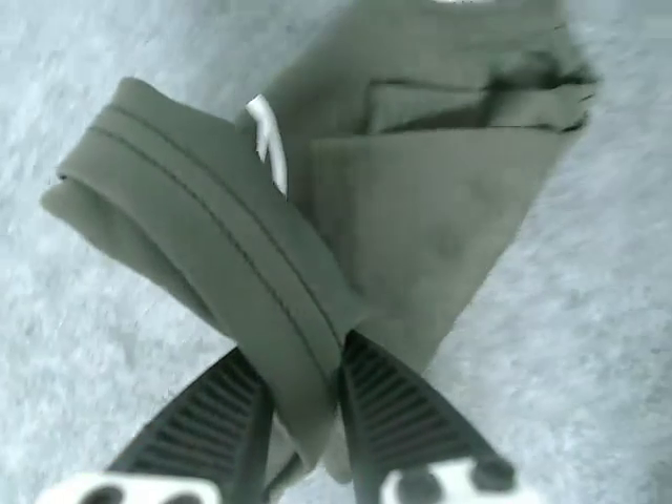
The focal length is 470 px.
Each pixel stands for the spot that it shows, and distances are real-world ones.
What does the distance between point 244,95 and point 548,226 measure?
0.513 ft

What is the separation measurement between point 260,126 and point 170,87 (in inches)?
2.19

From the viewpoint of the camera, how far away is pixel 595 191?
22.0cm

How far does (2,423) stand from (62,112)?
17.2 cm

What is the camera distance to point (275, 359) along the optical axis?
4.59 inches

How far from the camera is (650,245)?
8.76 inches

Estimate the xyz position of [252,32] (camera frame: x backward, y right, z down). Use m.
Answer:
(-0.219, -0.038, -0.102)

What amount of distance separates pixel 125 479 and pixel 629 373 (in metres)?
0.24

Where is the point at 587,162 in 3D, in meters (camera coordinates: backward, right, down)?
(-0.218, 0.116, -0.042)

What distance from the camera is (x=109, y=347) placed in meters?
0.25

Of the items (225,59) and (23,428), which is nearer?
(225,59)

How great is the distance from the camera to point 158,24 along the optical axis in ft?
0.72

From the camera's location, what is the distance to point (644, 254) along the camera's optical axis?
0.733 feet

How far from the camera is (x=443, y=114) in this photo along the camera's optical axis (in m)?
0.20

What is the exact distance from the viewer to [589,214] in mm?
222

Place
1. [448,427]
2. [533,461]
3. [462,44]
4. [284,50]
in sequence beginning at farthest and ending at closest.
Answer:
1. [533,461]
2. [284,50]
3. [462,44]
4. [448,427]

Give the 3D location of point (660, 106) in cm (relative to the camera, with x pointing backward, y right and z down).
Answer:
(-21.2, 14.7, -6.6)

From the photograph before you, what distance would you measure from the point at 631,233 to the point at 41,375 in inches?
12.04

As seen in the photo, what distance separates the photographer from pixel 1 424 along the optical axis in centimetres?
26.0

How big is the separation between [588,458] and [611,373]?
46mm

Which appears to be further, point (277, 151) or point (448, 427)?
point (277, 151)

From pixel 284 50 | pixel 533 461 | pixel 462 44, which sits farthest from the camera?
pixel 533 461
